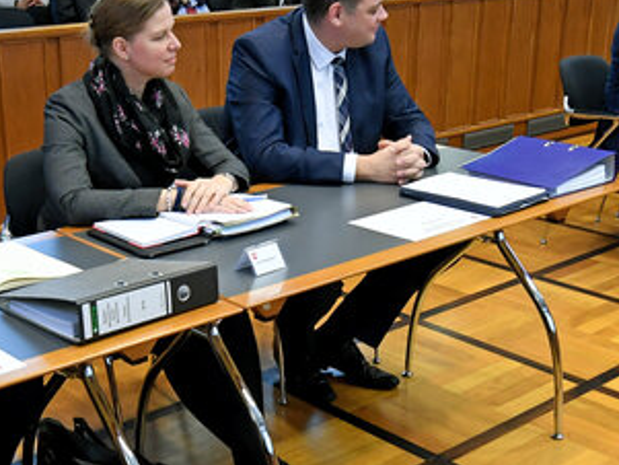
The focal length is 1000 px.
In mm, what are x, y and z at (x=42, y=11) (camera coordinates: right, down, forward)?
(-1531, -1274, 5630)

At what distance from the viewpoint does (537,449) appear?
9.43 ft

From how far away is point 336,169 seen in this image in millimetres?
2696

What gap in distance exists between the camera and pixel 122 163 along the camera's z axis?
8.18ft

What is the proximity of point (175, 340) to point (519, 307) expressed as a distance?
2.27 metres

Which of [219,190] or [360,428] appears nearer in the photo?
[219,190]

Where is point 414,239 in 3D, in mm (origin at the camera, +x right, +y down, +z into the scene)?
(217, 18, 2225)

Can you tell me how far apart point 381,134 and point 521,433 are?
0.98 m

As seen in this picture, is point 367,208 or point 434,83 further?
point 434,83

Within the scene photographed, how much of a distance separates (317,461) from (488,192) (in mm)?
844

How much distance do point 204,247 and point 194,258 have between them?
8 cm

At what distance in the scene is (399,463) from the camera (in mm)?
2751

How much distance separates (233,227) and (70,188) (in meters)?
0.43

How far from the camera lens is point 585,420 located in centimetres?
306

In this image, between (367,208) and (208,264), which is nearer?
(208,264)

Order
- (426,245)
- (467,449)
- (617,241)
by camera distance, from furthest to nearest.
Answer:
(617,241) → (467,449) → (426,245)

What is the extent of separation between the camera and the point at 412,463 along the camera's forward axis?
276 cm

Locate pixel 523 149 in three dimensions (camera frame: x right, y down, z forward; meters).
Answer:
(0.55, -0.22, 2.80)

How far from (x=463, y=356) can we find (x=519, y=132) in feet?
11.9

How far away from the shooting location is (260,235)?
2232 millimetres

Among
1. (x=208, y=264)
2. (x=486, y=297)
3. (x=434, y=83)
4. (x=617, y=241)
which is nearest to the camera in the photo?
(x=208, y=264)

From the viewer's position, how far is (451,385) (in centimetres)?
326

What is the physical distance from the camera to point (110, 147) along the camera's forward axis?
8.15ft
